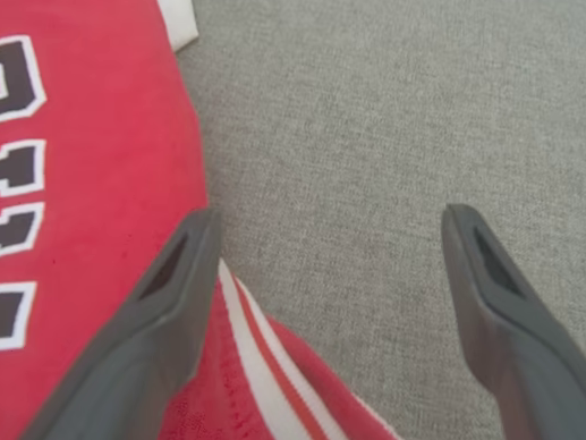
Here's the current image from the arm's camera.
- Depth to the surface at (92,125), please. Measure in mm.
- 143 mm or so.
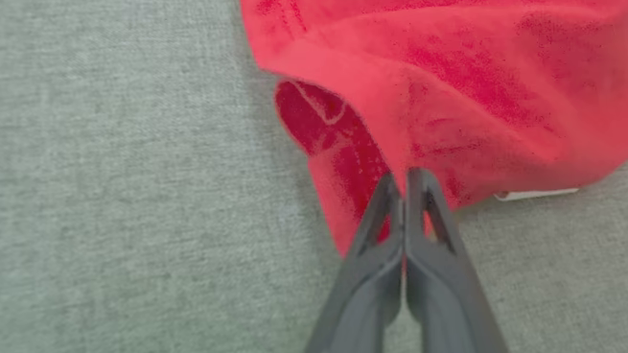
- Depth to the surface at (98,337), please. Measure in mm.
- 118 mm or so.
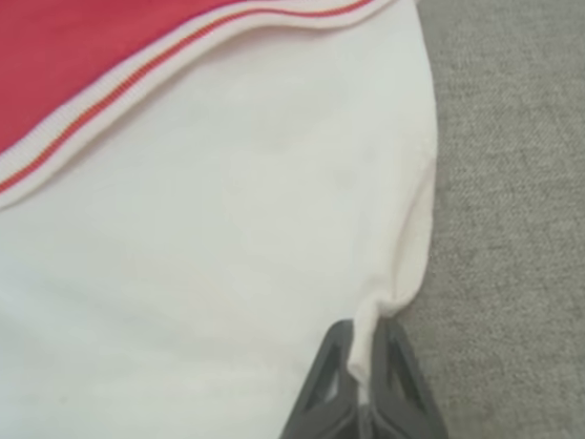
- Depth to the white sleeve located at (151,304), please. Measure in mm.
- 118 mm or so.
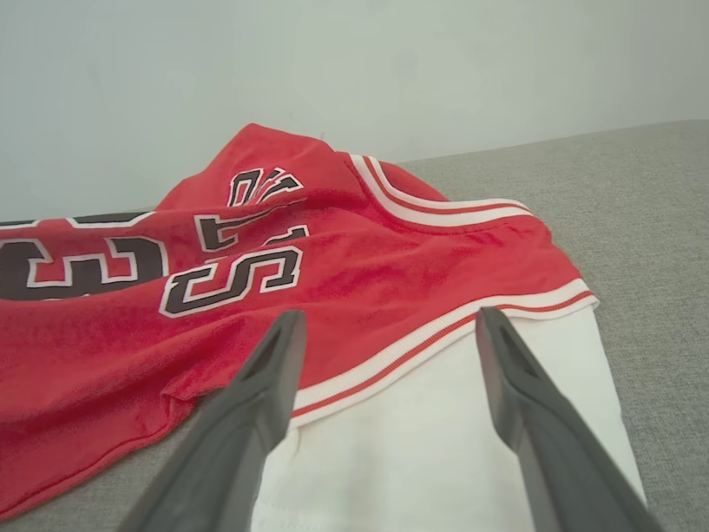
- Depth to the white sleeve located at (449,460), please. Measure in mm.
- 152 mm or so.
